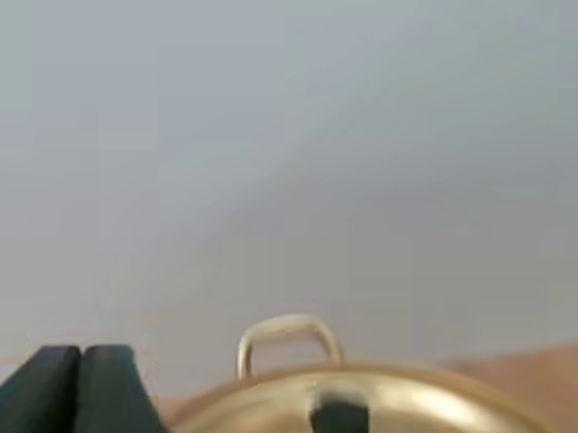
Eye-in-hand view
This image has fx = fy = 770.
Need depth of the spot at column 270, row 362 from the camera. A rough figure will do. Answer: The depth of the spot at column 270, row 362 is 518 millimeters.
Along the viewing direction, how far away is the spot at column 301, row 220? A rough figure will do. Answer: The range from the camera to the spot at column 301, row 220 is 490 millimeters.
Estimate depth: the spot at column 99, row 68. A rough figure will do. Answer: The camera sees the spot at column 99, row 68 at a depth of 437 millimeters.
How far does the spot at column 301, row 220 sit from the spot at column 30, row 309? A rough figure will do. Answer: The distance separating the spot at column 30, row 309 and the spot at column 301, row 220 is roughly 181 millimeters.
